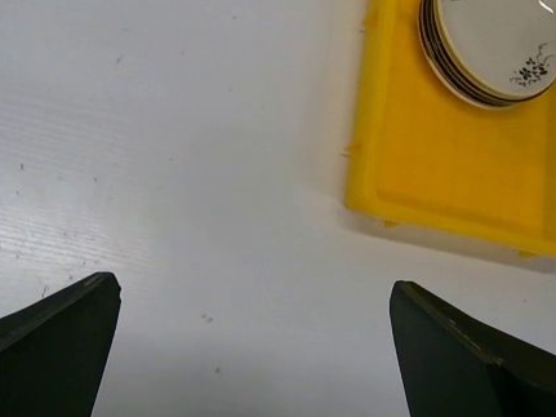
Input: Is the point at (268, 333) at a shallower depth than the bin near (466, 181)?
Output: yes
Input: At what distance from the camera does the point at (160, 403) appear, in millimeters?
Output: 364 mm
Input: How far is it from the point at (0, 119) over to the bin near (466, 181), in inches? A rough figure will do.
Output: 16 in
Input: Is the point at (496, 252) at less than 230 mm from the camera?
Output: no
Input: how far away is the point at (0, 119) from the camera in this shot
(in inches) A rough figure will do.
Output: 14 in
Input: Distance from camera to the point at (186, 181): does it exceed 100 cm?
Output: no
